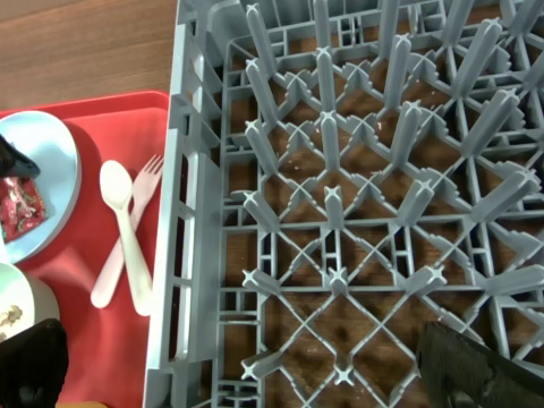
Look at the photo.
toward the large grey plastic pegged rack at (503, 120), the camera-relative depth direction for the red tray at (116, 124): closer
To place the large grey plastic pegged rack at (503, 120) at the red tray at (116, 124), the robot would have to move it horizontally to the left in the image.
